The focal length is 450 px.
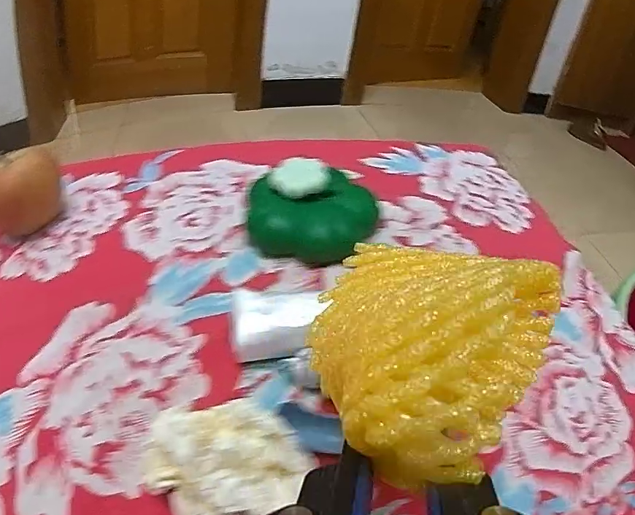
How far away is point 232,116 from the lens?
1.738 m

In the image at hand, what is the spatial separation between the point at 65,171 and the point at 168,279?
20.3 centimetres

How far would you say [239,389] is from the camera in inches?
8.60

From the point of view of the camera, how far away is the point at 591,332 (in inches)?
10.20

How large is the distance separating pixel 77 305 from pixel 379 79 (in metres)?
2.154

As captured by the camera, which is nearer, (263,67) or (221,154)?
(221,154)

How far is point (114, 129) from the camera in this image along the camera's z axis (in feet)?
5.375

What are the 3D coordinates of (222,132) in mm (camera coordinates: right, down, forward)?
(-366, -473, 1631)

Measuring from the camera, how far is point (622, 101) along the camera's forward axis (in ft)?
6.997

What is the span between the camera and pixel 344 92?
1.858m

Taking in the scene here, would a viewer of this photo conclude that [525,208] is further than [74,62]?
No

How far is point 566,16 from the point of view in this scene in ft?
5.756

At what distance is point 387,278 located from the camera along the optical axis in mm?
119

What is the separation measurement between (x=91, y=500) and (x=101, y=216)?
0.220 m

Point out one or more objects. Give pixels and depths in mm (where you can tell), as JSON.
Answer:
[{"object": "yellow foam net", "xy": [439, 360]}, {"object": "floral red cloth", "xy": [44, 389], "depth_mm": 209}]

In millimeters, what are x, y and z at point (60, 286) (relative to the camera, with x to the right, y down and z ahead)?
(-174, 13, 267)

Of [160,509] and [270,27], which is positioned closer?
[160,509]

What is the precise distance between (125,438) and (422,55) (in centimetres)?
236.9
